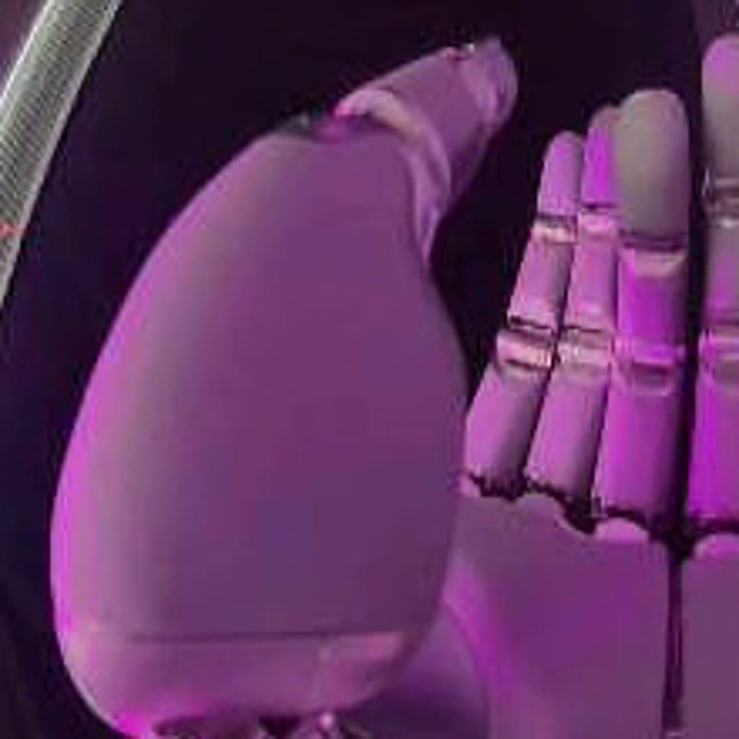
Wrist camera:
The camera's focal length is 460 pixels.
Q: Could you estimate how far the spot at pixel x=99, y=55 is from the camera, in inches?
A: ~51.6 inches
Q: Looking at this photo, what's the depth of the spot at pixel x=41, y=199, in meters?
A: ~1.213 meters
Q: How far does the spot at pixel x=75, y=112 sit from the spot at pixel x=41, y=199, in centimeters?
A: ~27.4 centimeters
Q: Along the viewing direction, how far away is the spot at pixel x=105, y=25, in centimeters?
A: ~131.7 centimeters
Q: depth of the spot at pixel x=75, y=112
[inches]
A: ~50.0 inches
